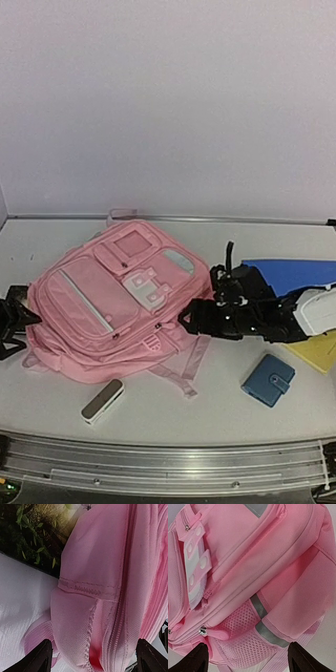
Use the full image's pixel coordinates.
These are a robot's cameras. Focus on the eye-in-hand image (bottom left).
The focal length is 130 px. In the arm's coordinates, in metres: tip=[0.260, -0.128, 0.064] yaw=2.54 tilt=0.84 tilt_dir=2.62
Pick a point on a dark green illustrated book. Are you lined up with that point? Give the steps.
Dark green illustrated book: pixel (24, 526)
Where the gripper would land if lowered vertically: (96, 645)
Error right in the picture ≈ -0.022 m
Error up in the picture ≈ 0.090 m
Picture right, in the arm's axes = (cos(yaw), sin(yaw)) = (cos(2.54), sin(2.54)) = (-0.824, 0.566)
Picture up, in the arm's axes = (-sin(yaw), cos(yaw)) = (-0.566, -0.824)
Move = error right * picture right + error up * picture up = -0.022 * (-0.824, 0.566) + 0.090 * (-0.566, -0.824) = (-0.033, -0.087) m
New position = tip + move = (0.260, -0.128) + (-0.033, -0.087) = (0.227, -0.215) m
Distance to move = sqrt((-0.033)^2 + (-0.087)^2) = 0.093 m
Lined up (within 0.02 m)? 0.093 >= 0.02, so no
